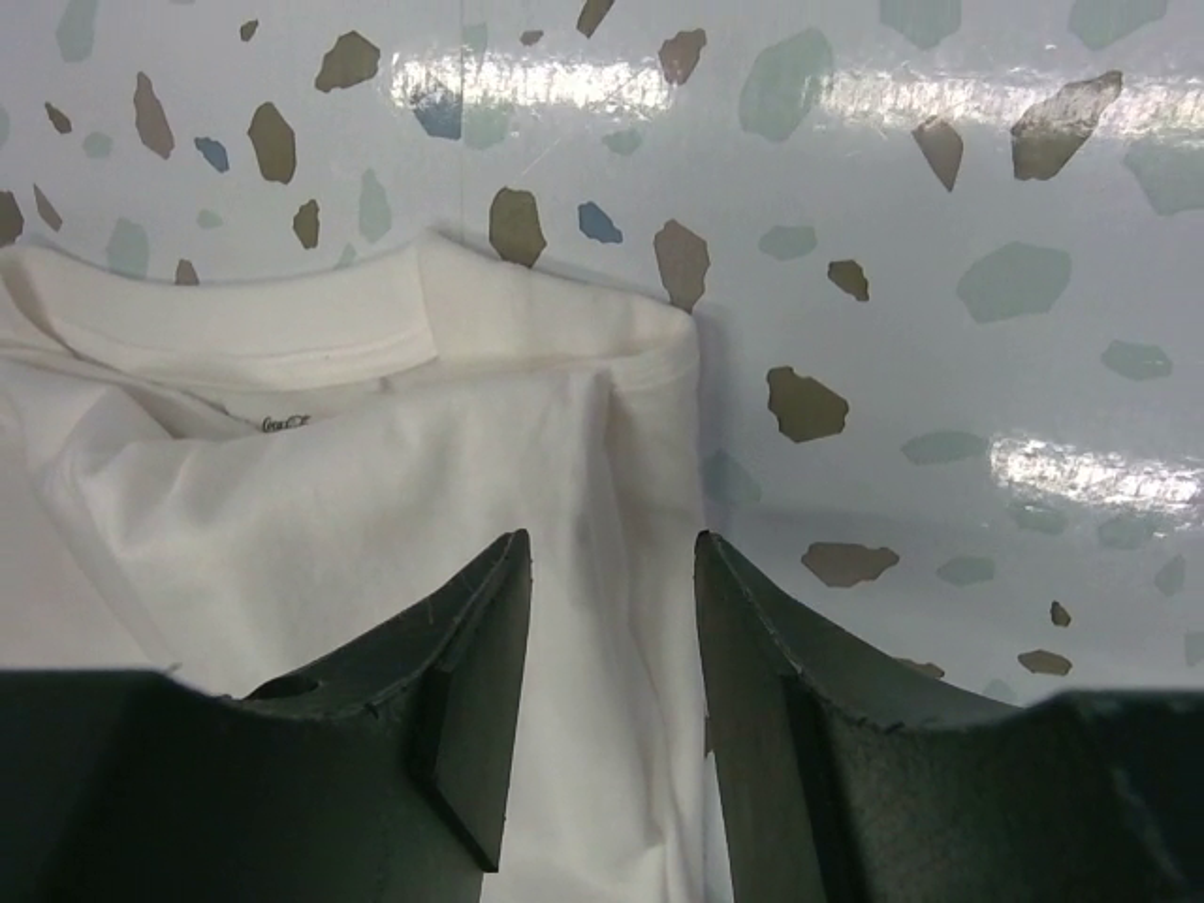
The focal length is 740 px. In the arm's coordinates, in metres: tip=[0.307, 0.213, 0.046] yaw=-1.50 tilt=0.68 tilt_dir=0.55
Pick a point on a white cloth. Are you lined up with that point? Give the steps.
White cloth: pixel (482, 399)
Going straight down, the gripper lands at: (652, 508)
Gap right in the picture: about -0.037 m
Gap up in the picture: about 0.027 m
Picture right, in the arm's axes = (cos(yaw), sin(yaw)) = (cos(-1.50), sin(-1.50)) = (0.071, -0.997)
Picture up, in the arm's axes = (-sin(yaw), cos(yaw)) = (0.997, 0.071)
Move = gap right * picture right + gap up * picture up = -0.037 * (0.071, -0.997) + 0.027 * (0.997, 0.071) = (0.024, 0.039) m
Goal = tip + move = (0.307, 0.213) + (0.024, 0.039) = (0.331, 0.252) m
Length of the move = sqrt(0.024^2 + 0.039^2) = 0.046 m
Lined up (within 0.02 m)? 0.046 >= 0.02, so no
